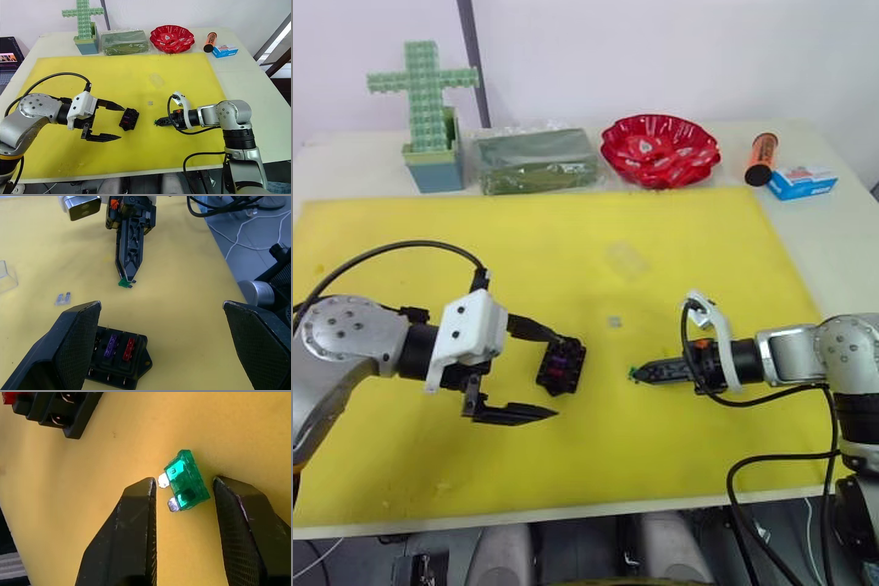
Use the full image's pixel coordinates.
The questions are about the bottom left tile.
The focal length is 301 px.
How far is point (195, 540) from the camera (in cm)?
10.4
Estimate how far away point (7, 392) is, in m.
0.147
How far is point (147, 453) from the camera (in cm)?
12.2
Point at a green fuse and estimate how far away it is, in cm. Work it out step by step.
Pixel: (185, 482)
Edges: (172, 460), (192, 508)
Size in pixels = √((192 - 172)² + (508 - 460)²) = 52 px
Physical size ≈ 1.7 cm
Depth = focal length × physical size / size in pixels = 301 × 1.7 / 52 = 9.8 cm
